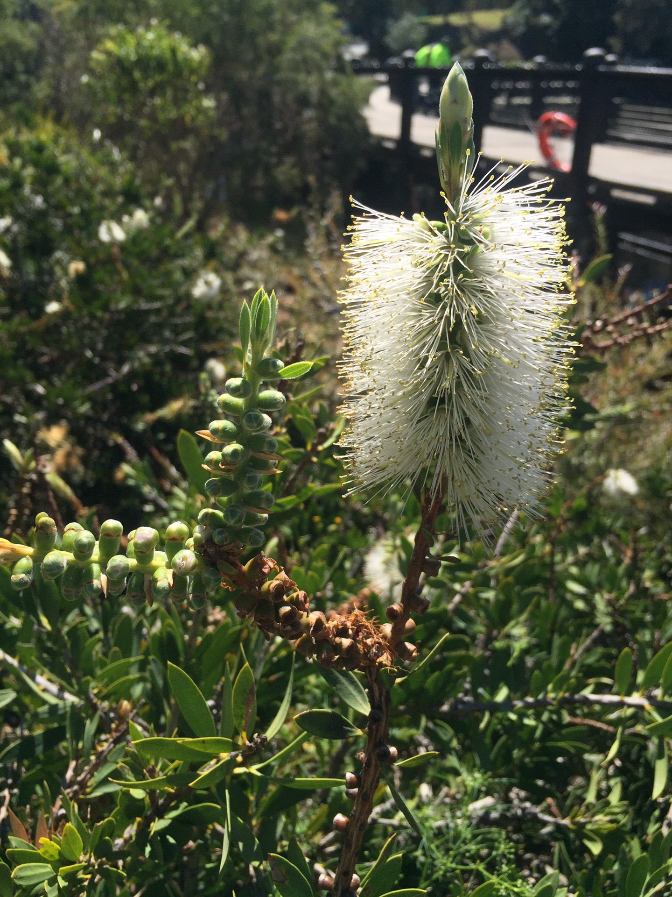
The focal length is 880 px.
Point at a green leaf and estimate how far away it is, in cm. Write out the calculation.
Pixel: (282, 706)
Endpoints: (269, 740), (296, 655)
Apparent size = √((296 − 269)² + (740 − 655)²) = 89 px
Actual size ≈ 2.7 cm
Depth = focal length × actual size ÷ apparent size = 880 × 2.7 ÷ 89 = 26.7 cm
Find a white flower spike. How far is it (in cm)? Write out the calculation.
Pixel: (459, 337)
Endpoints: (459, 68), (459, 520)
Apparent size = 520 − 68 = 452 px
Actual size ≈ 14.0 cm
Depth = focal length × actual size ÷ apparent size = 880 × 14.0 ÷ 452 = 27.3 cm
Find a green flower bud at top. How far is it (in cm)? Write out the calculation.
Pixel: (454, 133)
Endpoints: (451, 201), (456, 63)
Apparent size = √((456 − 451)² + (201 − 63)²) = 138 px
Actual size ≈ 3.8 cm
Depth = focal length × actual size ÷ apparent size = 880 × 3.8 ÷ 138 = 24.2 cm
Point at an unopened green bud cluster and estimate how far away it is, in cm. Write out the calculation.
Pixel: (244, 438)
Endpoints: (227, 546), (263, 291)
Apparent size = √((263 − 227)² + (546 − 291)²) = 258 px
Actual size ≈ 6.7 cm
Depth = focal length × actual size ÷ apparent size = 880 × 6.7 ÷ 258 = 22.9 cm
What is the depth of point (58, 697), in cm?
32.6
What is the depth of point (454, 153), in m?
0.246
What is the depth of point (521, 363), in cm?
27.6
